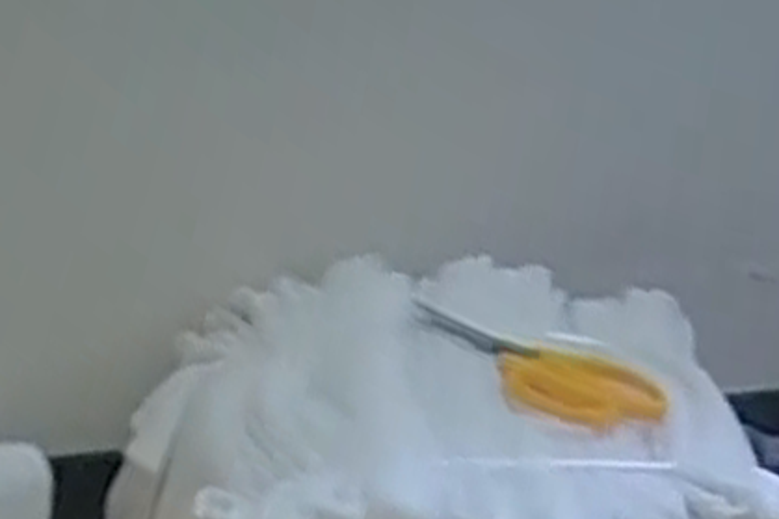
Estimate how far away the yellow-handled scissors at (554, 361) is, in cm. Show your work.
Edges: (426, 324), (661, 388)
Physical span parallel to the image plane ~ 13.3 cm
Span in the image = sqrt((661 - 426)**2 + (388 - 324)**2) = 244 px
Focal length ~ 1470 px
Depth = focal length * physical span / span in the image = 1470 * 13.3 / 244 = 80.1 cm
